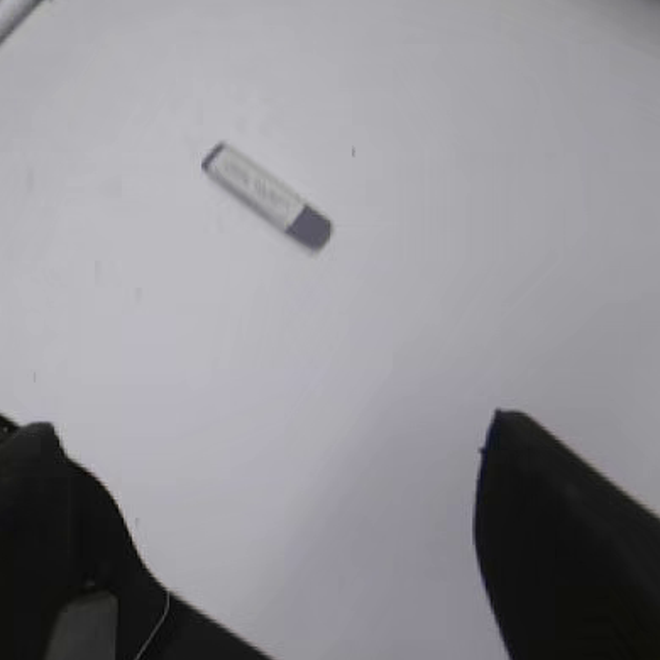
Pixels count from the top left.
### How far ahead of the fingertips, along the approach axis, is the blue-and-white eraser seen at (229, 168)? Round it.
25 cm.

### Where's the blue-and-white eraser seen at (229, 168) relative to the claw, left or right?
Left.

